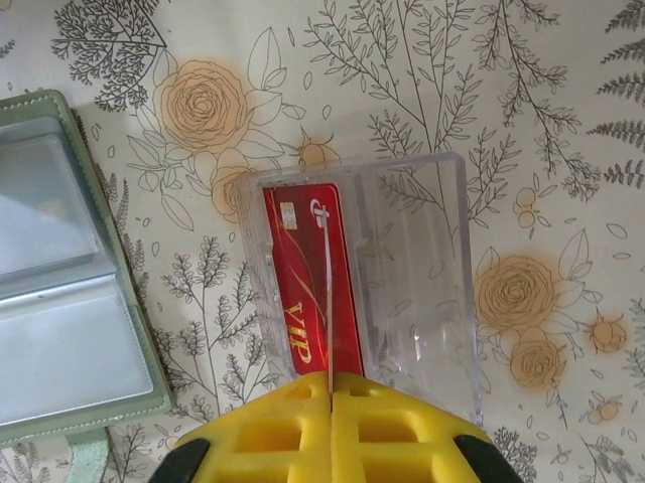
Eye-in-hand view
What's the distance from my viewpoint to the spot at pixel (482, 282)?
About 7.7 inches

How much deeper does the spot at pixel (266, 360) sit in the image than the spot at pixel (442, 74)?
About 1.1 inches

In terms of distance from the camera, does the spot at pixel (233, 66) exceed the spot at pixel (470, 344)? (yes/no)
No

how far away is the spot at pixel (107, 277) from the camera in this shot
About 7.1 inches

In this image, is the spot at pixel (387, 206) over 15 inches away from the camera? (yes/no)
No

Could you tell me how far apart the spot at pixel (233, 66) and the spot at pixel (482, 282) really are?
About 6.1 inches

